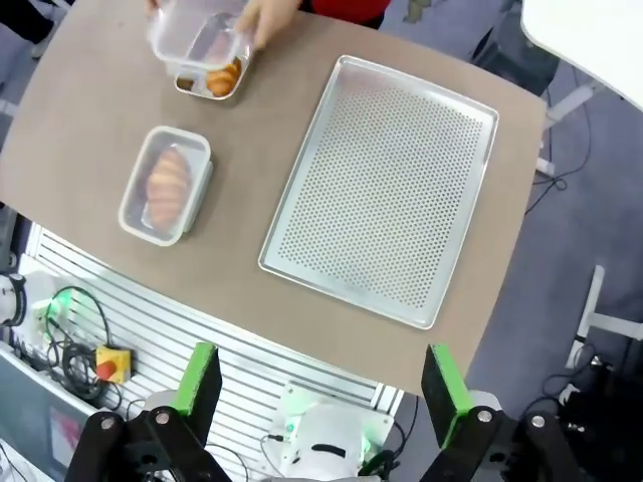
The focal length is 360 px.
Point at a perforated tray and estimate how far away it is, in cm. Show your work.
Location: (387, 192)
Endpoints: (296, 157), (469, 223)
Size in pixels = sqrt((469 - 296)^2 + (223 - 157)^2) = 185 px
Physical size: about 31.1 cm
Distance = focal length * physical size / size in pixels = 360 * 31.1 / 185 = 60.5 cm
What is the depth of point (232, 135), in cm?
61.5
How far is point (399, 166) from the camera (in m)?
0.592
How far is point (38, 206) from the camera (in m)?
0.643
